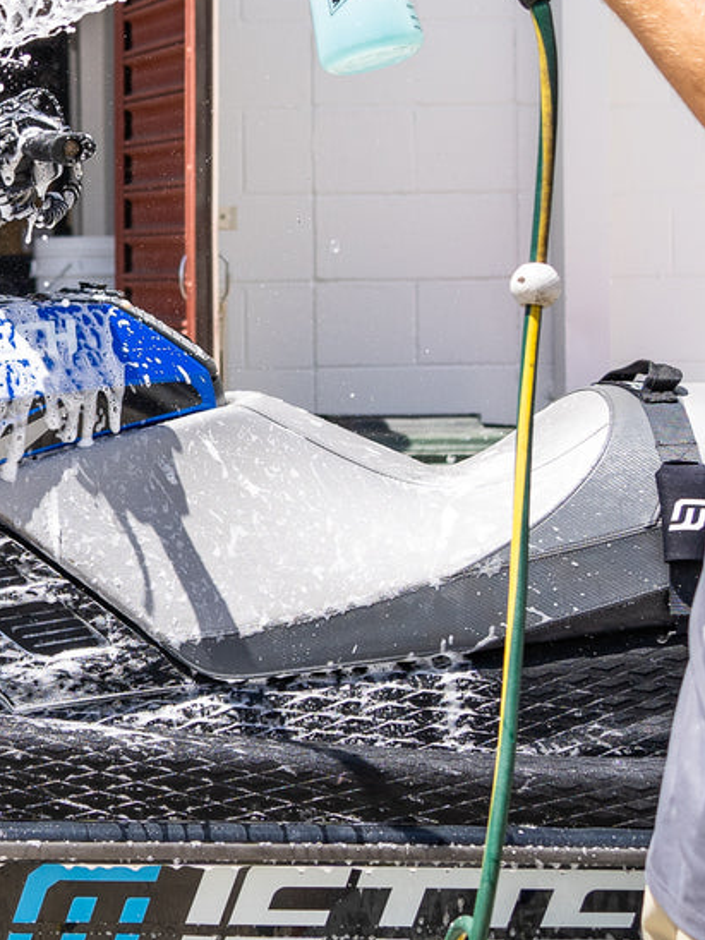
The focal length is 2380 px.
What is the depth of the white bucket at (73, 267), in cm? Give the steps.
Edge pixels: (31, 265), (115, 265)
Real size ≈ 28.9 cm
Apparent size = 115 - 31 = 84 px
Depth = focal length · real size / apparent size = 2380 · 28.9 / 84 = 818.8 cm
